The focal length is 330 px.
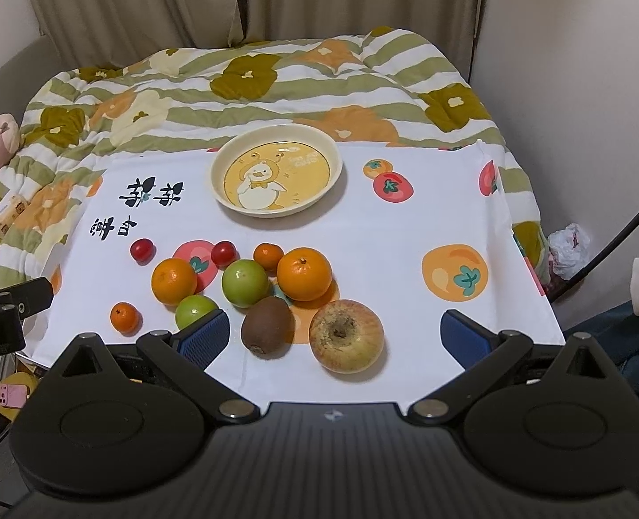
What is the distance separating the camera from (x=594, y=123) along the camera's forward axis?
57.5cm

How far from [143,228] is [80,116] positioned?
974 mm

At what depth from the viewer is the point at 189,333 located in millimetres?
104

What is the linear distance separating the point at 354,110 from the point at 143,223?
649mm

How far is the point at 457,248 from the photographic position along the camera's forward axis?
0.407 m

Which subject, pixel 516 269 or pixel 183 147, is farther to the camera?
pixel 183 147

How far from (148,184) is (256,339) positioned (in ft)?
1.183

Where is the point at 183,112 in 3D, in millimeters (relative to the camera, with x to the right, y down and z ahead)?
(-435, -455, 907)

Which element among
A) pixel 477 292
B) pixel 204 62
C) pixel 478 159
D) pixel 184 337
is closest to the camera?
pixel 184 337

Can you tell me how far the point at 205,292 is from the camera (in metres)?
0.391

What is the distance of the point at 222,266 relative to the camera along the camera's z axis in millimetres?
403

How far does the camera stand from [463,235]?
1.367 ft

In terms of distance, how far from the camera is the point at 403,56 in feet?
3.197

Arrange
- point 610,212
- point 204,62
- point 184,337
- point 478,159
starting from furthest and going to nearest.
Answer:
point 204,62 > point 610,212 > point 478,159 > point 184,337

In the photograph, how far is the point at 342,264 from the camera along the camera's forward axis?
0.405 metres

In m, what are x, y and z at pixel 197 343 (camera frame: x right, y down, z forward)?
(-0.042, 0.030, 0.107)

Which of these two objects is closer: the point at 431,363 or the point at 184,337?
the point at 184,337

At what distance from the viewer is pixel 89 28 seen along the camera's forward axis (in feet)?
3.367

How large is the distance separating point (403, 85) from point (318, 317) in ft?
3.162

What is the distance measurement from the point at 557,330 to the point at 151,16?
170.1 centimetres

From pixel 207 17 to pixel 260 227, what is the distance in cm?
116.4

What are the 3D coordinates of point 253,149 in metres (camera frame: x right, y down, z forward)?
(-0.111, -0.183, 0.521)

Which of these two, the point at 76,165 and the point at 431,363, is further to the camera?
the point at 76,165
